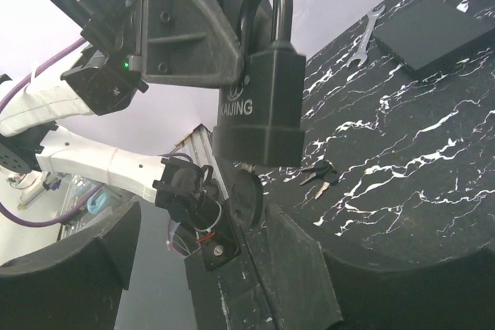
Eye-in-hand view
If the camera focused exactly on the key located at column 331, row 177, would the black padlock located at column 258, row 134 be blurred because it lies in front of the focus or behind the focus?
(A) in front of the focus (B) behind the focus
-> (A)
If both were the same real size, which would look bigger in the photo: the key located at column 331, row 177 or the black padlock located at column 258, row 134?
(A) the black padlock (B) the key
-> (A)
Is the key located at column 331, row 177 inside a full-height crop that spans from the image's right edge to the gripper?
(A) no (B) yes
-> (B)
